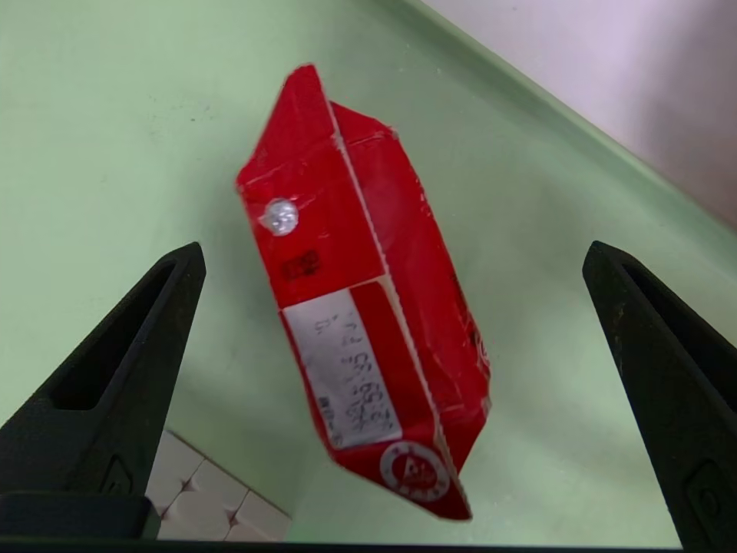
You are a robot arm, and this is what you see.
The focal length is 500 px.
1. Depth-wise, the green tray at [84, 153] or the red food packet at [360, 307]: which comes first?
the red food packet
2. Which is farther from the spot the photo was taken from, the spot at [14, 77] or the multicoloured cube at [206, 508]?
the spot at [14, 77]
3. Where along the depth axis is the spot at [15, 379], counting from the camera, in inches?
6.9 inches
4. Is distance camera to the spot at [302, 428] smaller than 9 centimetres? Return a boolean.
false
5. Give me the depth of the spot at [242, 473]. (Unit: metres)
0.173 metres
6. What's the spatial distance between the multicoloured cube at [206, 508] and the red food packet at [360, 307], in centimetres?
10.8 centimetres
